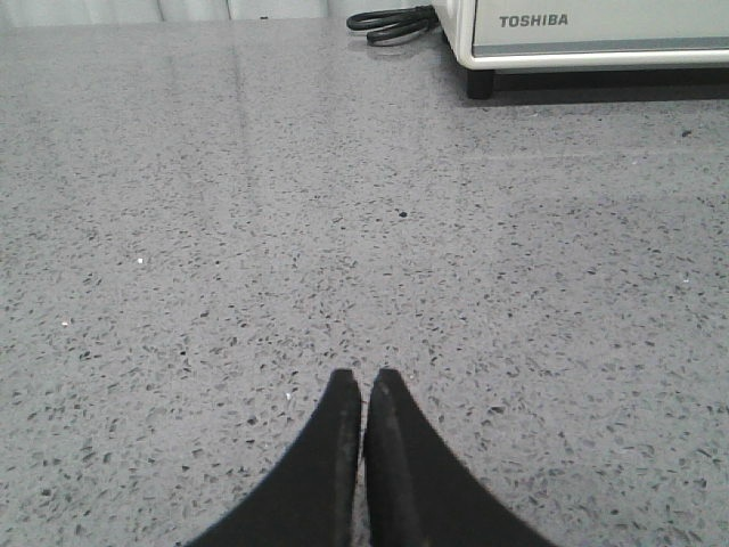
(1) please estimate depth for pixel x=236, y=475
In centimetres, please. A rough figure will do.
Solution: ~15 centimetres
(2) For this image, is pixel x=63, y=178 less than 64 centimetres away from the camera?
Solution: yes
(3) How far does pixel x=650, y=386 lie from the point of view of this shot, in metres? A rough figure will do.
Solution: ~0.17 metres
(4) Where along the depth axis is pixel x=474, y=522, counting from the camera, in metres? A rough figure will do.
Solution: ~0.06 metres
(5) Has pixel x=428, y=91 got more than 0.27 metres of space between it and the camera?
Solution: yes
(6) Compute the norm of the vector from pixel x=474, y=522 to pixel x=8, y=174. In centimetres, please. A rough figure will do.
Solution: ~33 centimetres
